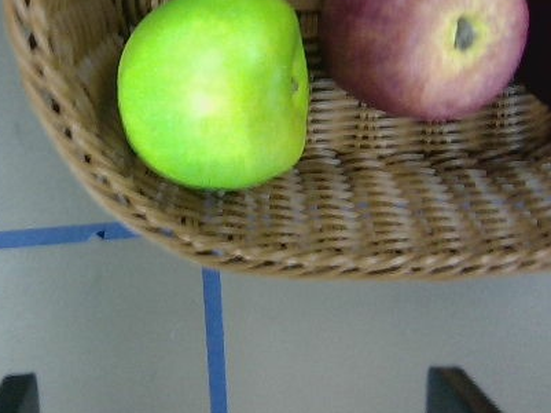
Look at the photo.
**Question:** Does the red apple at pixel <423, 17> lie left or right of the jaws?
**Answer:** right

**Question:** how far is the red apple at pixel <423, 17> in front of gripper along the direction its pointing
**Answer:** 92 millimetres

